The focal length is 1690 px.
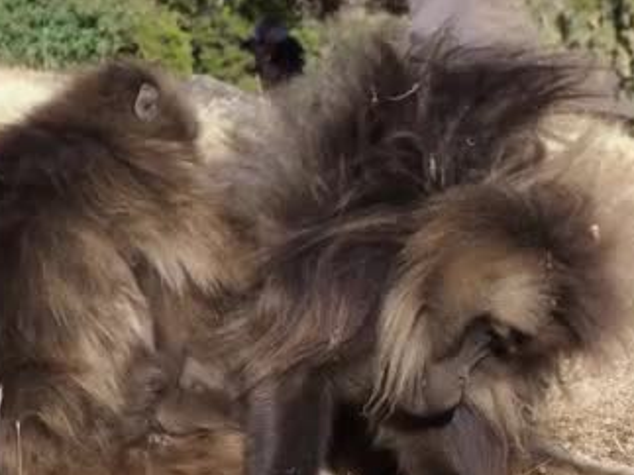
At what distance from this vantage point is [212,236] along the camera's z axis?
173 inches

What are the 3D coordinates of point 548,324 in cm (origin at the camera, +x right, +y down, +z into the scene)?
(57, 22, 418)

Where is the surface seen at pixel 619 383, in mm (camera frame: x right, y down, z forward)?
(1104, 534, 6192)

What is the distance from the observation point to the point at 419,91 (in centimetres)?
454

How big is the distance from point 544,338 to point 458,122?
64cm

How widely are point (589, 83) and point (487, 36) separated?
470mm

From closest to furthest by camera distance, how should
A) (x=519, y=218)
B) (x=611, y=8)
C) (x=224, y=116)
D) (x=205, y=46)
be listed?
(x=519, y=218) < (x=224, y=116) < (x=611, y=8) < (x=205, y=46)

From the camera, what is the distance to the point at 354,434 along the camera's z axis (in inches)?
187

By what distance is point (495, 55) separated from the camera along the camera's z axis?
15.3 ft

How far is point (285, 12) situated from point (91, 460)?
20499mm

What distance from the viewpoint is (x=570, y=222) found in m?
4.20

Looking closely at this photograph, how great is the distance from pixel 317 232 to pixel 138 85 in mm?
724

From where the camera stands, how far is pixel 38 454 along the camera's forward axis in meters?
4.10

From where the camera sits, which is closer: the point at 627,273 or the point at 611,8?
the point at 627,273

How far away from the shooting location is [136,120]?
15.0ft

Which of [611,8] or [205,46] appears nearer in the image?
[611,8]

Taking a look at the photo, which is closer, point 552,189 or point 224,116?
point 552,189

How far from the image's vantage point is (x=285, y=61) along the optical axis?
11.1 m

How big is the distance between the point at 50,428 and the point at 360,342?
2.58ft

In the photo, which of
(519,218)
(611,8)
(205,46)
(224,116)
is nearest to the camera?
(519,218)

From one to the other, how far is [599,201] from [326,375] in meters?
0.86

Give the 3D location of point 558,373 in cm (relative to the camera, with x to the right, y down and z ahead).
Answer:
(63, 35, 440)

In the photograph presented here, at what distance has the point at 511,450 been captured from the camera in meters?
4.50
